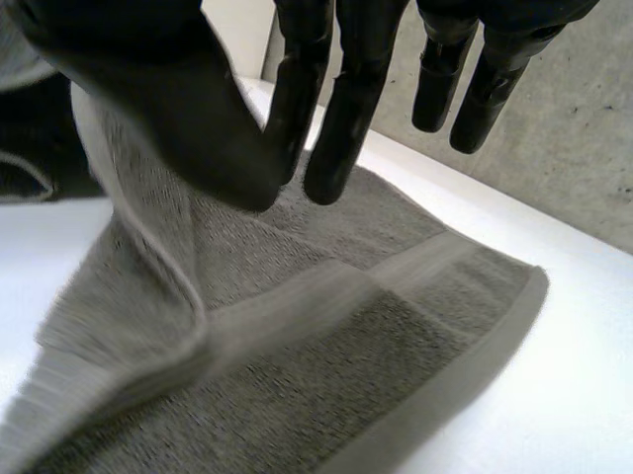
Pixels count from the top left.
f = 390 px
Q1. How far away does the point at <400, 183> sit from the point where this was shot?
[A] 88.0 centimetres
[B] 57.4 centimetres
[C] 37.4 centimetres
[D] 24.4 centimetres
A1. [B] 57.4 centimetres

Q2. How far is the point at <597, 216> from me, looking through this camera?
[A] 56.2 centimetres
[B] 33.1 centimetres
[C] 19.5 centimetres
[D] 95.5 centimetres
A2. [A] 56.2 centimetres

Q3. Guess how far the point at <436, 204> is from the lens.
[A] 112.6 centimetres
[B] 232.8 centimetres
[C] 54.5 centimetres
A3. [C] 54.5 centimetres

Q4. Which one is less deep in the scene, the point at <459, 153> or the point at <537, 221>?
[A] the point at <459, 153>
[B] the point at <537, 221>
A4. [B] the point at <537, 221>

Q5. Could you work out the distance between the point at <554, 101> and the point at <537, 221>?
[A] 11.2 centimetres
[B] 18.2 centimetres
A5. [B] 18.2 centimetres

